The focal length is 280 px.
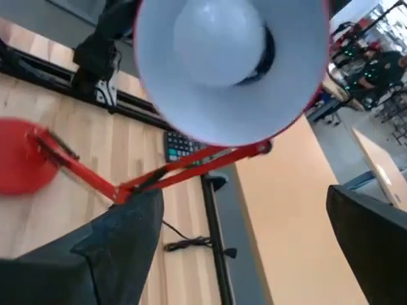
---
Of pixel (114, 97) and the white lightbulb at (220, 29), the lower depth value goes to the white lightbulb at (220, 29).
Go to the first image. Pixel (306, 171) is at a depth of 45.1 inches.
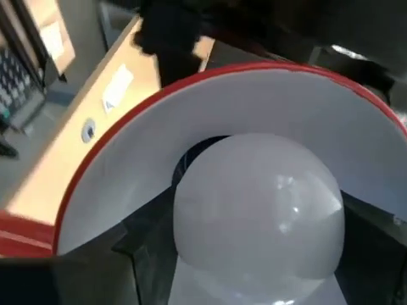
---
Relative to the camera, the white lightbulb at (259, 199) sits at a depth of 3.0 inches.
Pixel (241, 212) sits 3.0 inches from the camera.
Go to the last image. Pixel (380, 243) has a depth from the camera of 2.4 inches.
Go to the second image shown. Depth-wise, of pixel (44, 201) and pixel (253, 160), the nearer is pixel (253, 160).
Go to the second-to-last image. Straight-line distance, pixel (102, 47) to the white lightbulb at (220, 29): 20.7 inches.
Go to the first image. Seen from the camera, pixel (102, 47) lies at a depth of 24.3 inches.
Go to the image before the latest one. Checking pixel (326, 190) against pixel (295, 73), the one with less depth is pixel (295, 73).
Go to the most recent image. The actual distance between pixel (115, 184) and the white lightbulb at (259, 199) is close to 1.9 inches.
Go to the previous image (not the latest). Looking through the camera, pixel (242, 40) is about 6.7 inches away.
